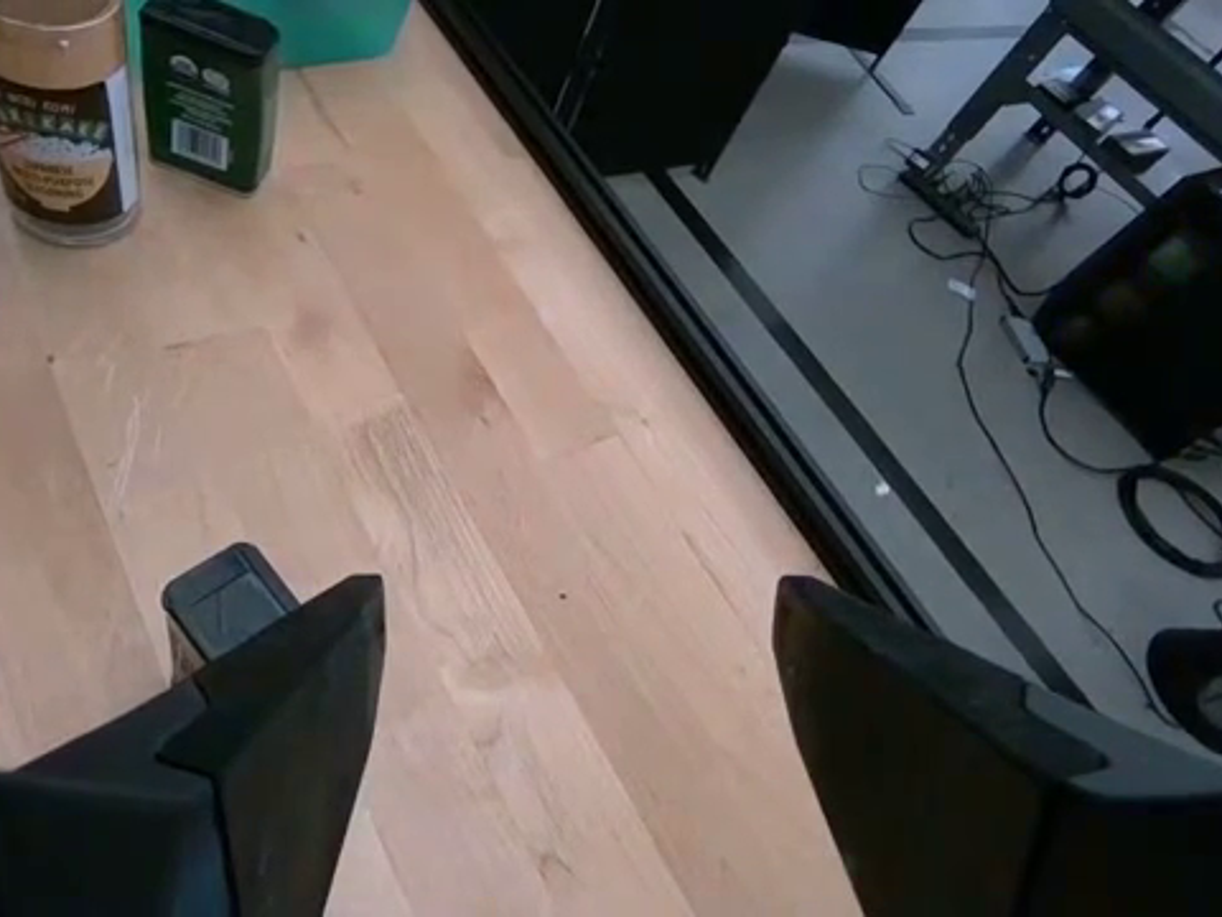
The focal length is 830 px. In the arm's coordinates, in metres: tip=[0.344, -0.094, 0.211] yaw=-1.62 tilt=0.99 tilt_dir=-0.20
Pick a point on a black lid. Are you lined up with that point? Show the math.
Black lid: pixel (255, 36)
Where the gripper would land, going straight down: (391, 869)
Gap right in the image ≈ -0.100 m
Gap up in the image ≈ 0.325 m
Image right, in the arm's axes = (cos(yaw), sin(yaw)) = (cos(-1.62), sin(-1.62)) = (-0.049, -0.999)
Image up, in the arm's axes = (-sin(yaw), cos(yaw)) = (0.999, -0.049)
Move = gap right * image right + gap up * image up = -0.100 * (-0.049, -0.999) + 0.325 * (0.999, -0.049) = (0.330, 0.084) m
New position = tip + move = (0.344, -0.094) + (0.330, 0.084) = (0.674, -0.010) m
Length of the move = sqrt(0.330^2 + 0.084^2) = 0.341 m
Lined up (within 0.02 m)? 0.341 >= 0.02, so no
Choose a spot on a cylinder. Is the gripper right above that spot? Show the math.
Cylinder: pixel (47, 47)
Where the gripper would land, going straight down: (391, 869)
Gap right in the image ≈ -0.163 m
Gap up in the image ≈ 0.252 m
Image right, in the arm's axes = (cos(yaw), sin(yaw)) = (cos(-1.62), sin(-1.62)) = (-0.049, -0.999)
Image up, in the arm's axes = (-sin(yaw), cos(yaw)) = (0.999, -0.049)
Move = gap right * image right + gap up * image up = -0.163 * (-0.049, -0.999) + 0.252 * (0.999, -0.049) = (0.260, 0.150) m
New position = tip + move = (0.344, -0.094) + (0.260, 0.150) = (0.604, 0.056) m
Length of the move = sqrt(0.260^2 + 0.150^2) = 0.300 m
Lined up (within 0.02 m)? 0.300 >= 0.02, so no
